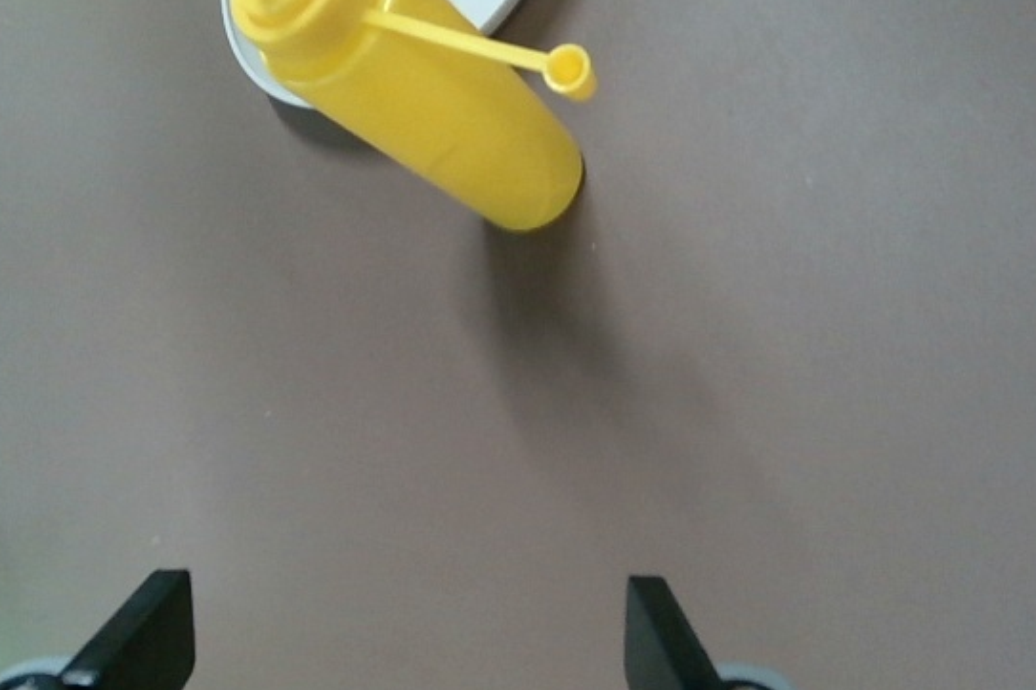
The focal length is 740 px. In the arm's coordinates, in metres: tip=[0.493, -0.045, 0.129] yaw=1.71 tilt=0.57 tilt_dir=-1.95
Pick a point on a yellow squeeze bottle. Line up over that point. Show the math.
Yellow squeeze bottle: pixel (348, 23)
Where the gripper would land: (603, 527)
Error right in the picture ≈ -0.014 m
Error up in the picture ≈ 0.136 m
Picture right, in the arm's axes = (cos(yaw), sin(yaw)) = (cos(1.71), sin(1.71)) = (-0.139, 0.990)
Picture up, in the arm's axes = (-sin(yaw), cos(yaw)) = (-0.990, -0.139)
Move = error right × picture right + error up × picture up = -0.014 × (-0.139, 0.990) + 0.136 × (-0.990, -0.139) = (-0.133, -0.033) m
Target = tip + move = (0.493, -0.045) + (-0.133, -0.033) = (0.360, -0.078) m
Distance to move = √((-0.133)² + (-0.033)²) = 0.137 m
Already lined up (within 0.02 m)? 0.137 ≥ 0.02, so no
